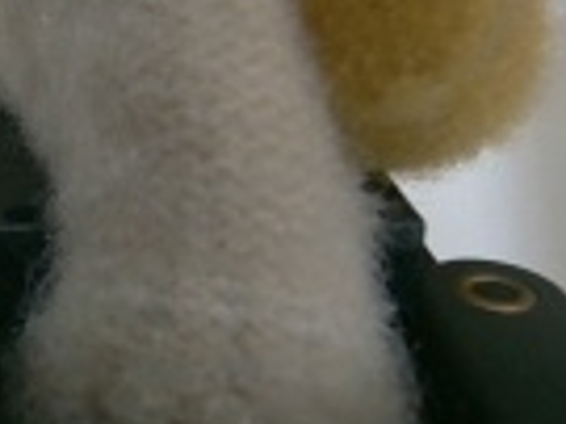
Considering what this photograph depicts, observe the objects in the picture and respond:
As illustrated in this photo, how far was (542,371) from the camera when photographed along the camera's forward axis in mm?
74

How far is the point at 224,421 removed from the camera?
6.8cm

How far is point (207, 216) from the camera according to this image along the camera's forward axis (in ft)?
0.238

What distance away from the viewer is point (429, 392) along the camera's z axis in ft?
0.249

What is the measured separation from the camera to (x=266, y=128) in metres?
0.074

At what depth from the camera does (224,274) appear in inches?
2.83

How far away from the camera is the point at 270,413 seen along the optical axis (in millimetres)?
68

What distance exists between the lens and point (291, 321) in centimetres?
7.1

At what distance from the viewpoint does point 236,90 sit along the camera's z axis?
0.073m
